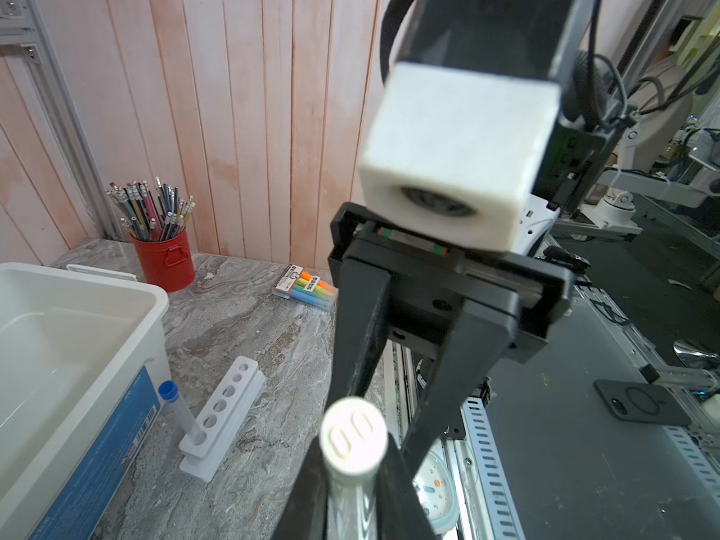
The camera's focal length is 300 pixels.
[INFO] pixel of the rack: <224, 398>
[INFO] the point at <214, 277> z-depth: 65.8 centimetres
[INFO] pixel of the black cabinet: Not in view
